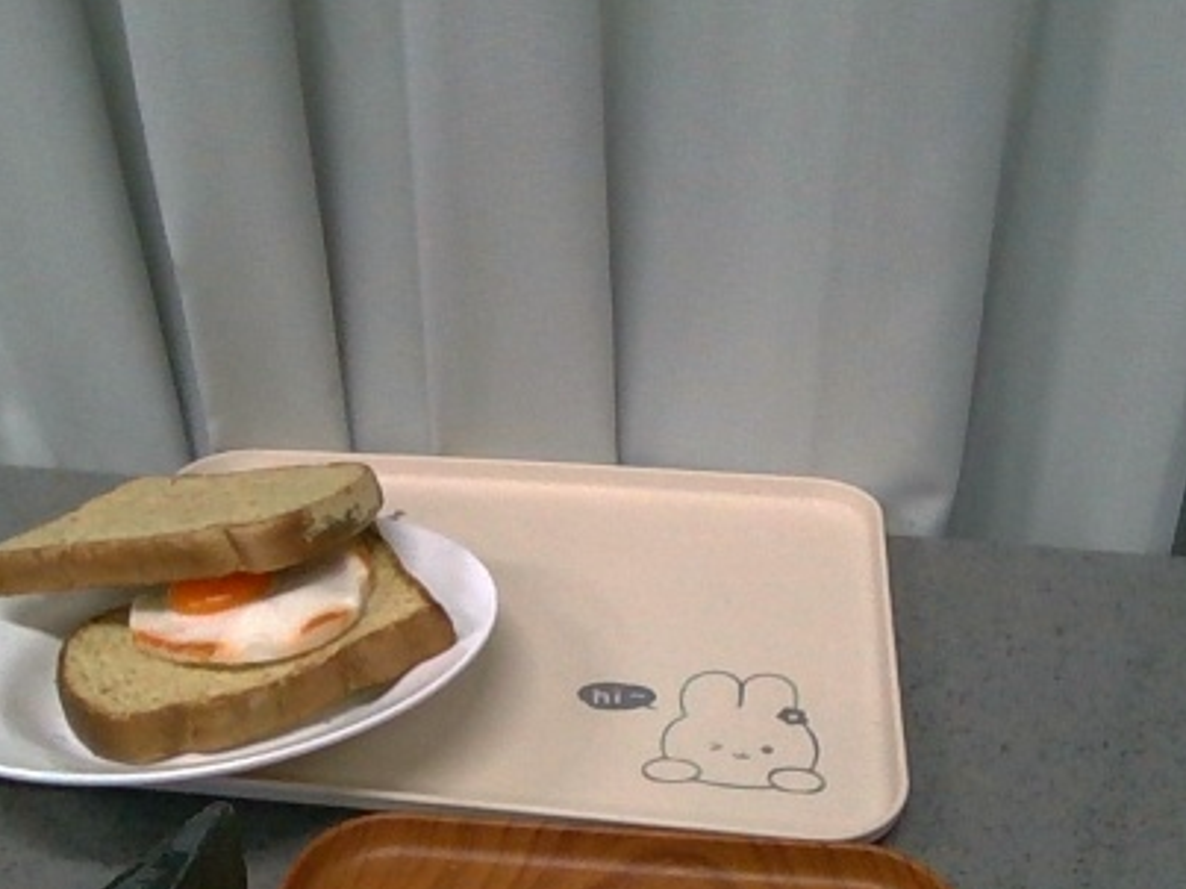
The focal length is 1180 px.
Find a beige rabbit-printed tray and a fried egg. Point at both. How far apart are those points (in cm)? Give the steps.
Beige rabbit-printed tray: pixel (687, 672), depth ≈ 49.3 cm
Fried egg: pixel (248, 616), depth ≈ 42.1 cm
Difference across the image ≈ 16.4 cm
Depth difference = 49.3 - 42.1 = 7.2 cm
Straight-line distance = √(difference across the image² + depth difference²) = √(16.4² + 7.2²) = 17.9 cm
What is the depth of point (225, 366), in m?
0.614
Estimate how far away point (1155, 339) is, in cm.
53.9
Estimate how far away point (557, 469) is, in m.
0.622
